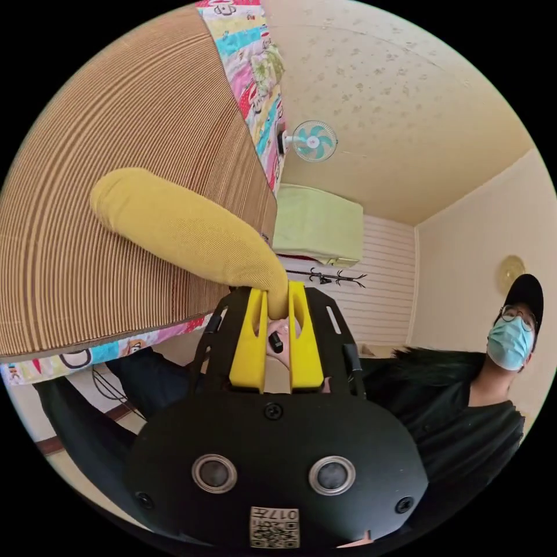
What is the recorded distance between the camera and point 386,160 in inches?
57.54

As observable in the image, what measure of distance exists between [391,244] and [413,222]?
0.797 meters

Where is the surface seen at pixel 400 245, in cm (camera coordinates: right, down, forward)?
(254.6, -84.4, 289.0)

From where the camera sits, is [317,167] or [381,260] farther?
[381,260]

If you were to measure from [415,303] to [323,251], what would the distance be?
250.9cm

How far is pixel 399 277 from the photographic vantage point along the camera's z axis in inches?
114.56

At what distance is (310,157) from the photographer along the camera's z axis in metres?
1.346

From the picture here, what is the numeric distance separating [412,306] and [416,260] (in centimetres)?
102.9

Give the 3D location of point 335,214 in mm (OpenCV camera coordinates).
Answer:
(899, -1186, 2528)

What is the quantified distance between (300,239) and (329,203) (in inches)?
32.54

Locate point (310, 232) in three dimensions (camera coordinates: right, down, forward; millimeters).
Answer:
(466, -845, 2541)

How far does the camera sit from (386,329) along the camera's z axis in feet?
9.812

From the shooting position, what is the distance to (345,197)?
2.539 meters

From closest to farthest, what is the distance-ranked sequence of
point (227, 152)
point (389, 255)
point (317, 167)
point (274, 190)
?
point (227, 152) < point (274, 190) < point (317, 167) < point (389, 255)

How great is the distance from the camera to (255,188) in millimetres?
967

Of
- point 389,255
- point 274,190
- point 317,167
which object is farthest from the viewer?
point 389,255

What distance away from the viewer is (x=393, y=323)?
2.973 metres

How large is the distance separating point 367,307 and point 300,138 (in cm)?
299.7

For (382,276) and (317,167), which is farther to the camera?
(382,276)

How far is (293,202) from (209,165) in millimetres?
2238

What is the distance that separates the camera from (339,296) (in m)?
2.970

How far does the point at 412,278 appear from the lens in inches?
114.05
